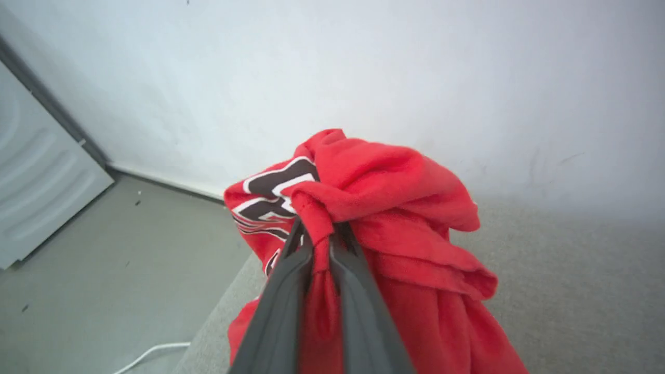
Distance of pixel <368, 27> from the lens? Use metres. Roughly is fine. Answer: Approximately 0.31 m.
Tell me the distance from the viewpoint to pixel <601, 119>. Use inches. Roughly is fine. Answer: Its depth is about 10 in.
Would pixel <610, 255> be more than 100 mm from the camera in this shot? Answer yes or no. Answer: yes
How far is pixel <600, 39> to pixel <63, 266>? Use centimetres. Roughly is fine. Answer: It comes to 141 cm.
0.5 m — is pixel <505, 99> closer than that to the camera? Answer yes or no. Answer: yes
